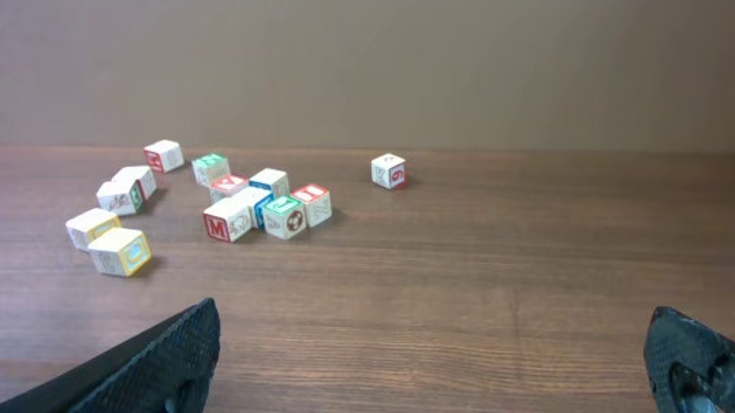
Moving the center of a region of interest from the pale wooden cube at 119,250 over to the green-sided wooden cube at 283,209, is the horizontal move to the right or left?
right
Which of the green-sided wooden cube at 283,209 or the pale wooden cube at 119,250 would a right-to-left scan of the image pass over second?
the pale wooden cube
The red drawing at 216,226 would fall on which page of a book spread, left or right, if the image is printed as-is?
left
